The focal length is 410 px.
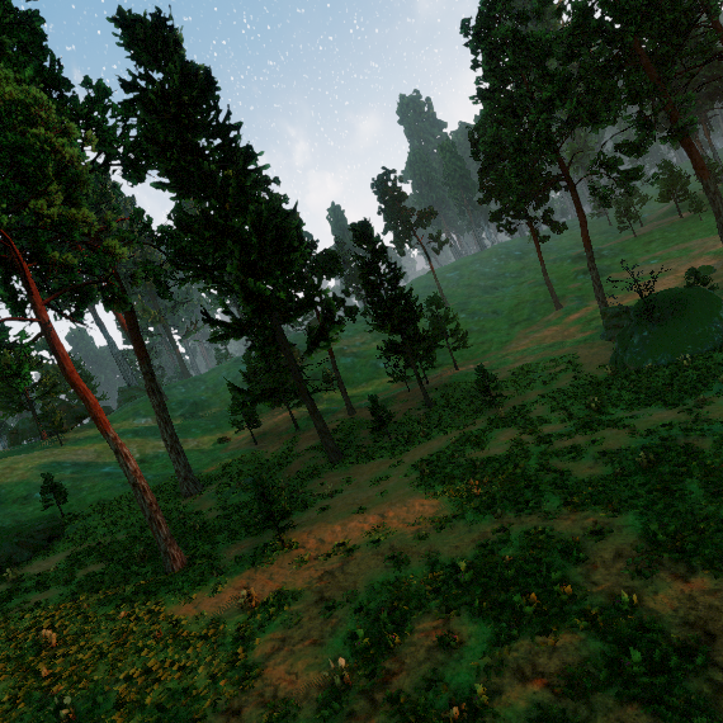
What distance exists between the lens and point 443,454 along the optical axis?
24.1 m

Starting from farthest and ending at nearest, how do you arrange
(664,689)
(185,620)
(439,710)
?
(185,620)
(439,710)
(664,689)

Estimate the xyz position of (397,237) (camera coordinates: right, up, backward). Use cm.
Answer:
(562, 1960, -6552)

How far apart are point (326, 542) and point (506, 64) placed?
125 feet

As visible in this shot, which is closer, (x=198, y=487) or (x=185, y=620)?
(x=185, y=620)

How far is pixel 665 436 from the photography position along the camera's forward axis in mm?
16276

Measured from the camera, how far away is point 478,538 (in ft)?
47.8

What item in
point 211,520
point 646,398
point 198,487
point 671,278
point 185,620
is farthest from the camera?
point 671,278

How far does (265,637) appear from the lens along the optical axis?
42.3 feet

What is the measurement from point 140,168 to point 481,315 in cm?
4718

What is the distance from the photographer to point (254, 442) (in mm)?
40868

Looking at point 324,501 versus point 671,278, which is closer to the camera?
point 324,501

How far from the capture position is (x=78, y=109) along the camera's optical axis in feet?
75.2

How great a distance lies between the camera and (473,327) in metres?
58.6

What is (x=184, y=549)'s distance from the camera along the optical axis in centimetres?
2050

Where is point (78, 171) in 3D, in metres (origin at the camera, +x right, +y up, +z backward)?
(-15.00, 9.98, -21.24)

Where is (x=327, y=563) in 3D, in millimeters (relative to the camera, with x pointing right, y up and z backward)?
(-1383, -8174, -16088)

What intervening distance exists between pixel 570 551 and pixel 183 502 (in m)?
25.4

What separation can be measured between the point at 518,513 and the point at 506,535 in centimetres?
142

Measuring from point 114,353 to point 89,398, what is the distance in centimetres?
6466

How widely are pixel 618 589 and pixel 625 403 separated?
575 inches

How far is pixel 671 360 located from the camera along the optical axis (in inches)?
972

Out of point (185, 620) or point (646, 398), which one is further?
point (646, 398)
